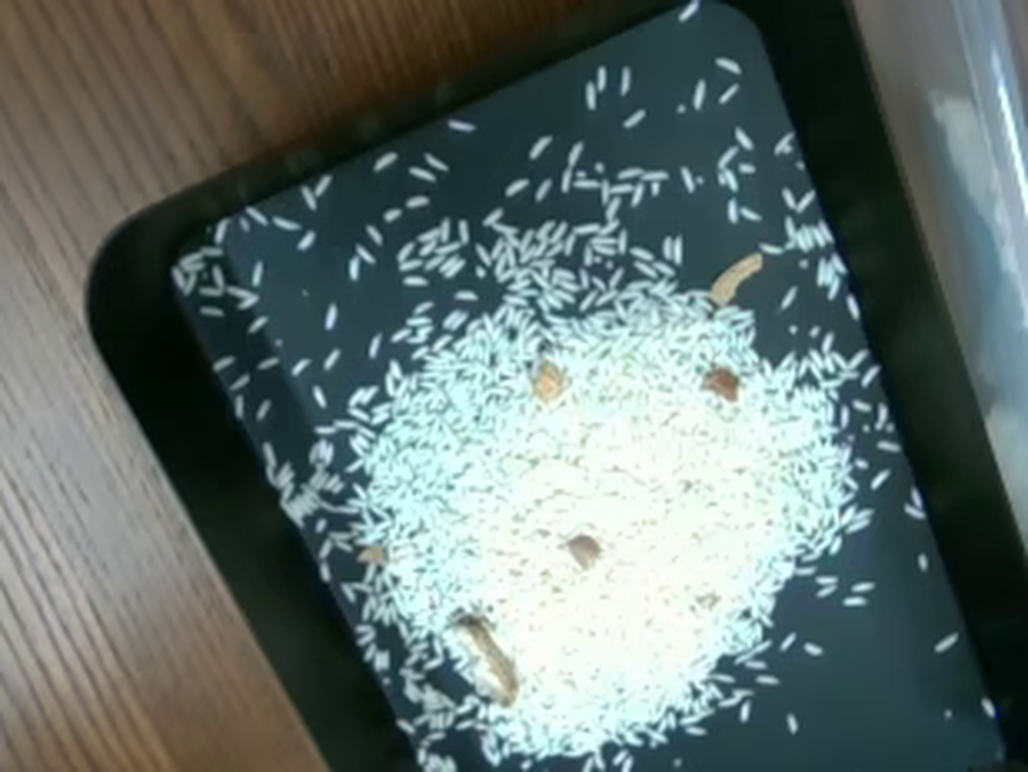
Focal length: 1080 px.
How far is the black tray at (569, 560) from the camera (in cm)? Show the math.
Real size ≈ 20.9 cm
Endpoints: (291, 688), (966, 379)
Size in pixels = √((966 − 291)² + (688 − 379)²) = 742 px
Depth = focal length × real size ÷ size in pixels = 1080 × 20.9 ÷ 742 = 30.4 cm
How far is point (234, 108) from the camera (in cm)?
28.3
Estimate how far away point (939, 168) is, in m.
0.239
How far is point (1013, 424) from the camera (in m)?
0.257
